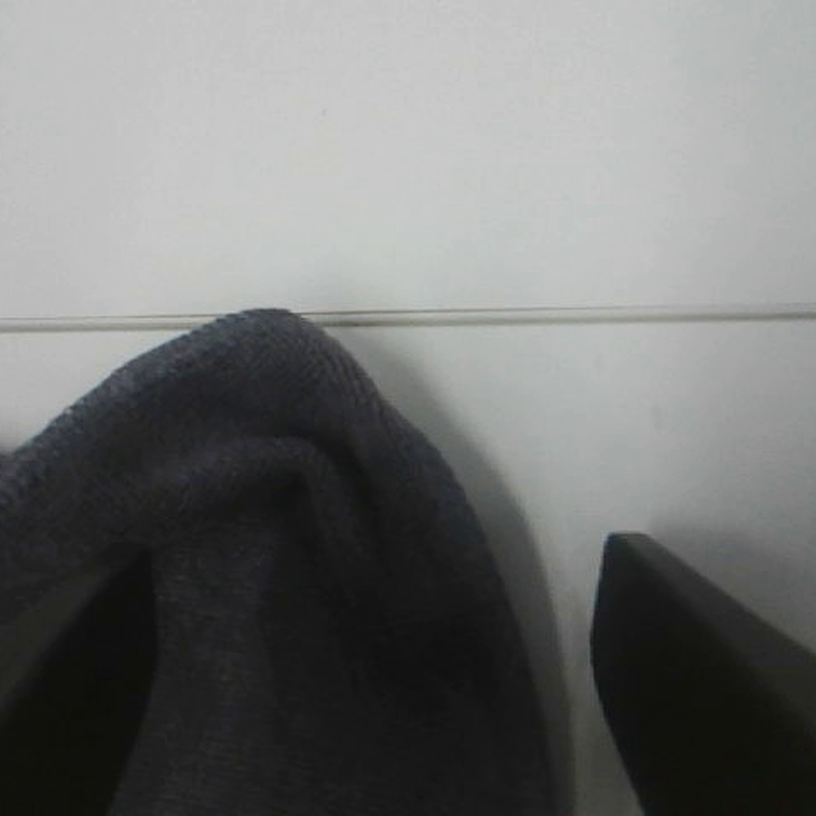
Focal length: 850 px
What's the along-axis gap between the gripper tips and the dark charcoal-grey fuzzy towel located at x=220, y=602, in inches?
0.6 in.

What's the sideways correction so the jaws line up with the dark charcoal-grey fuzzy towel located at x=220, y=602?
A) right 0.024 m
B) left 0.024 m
B) left 0.024 m

